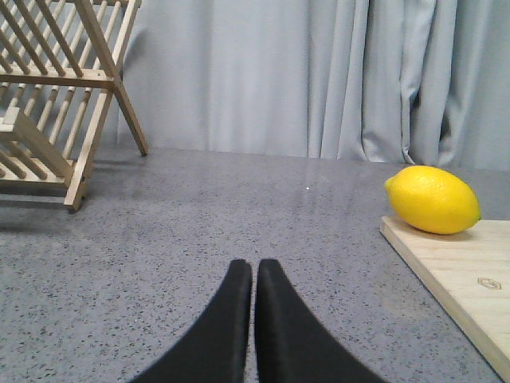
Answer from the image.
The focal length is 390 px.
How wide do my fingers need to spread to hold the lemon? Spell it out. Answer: six centimetres
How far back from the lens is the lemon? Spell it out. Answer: thirty-eight centimetres
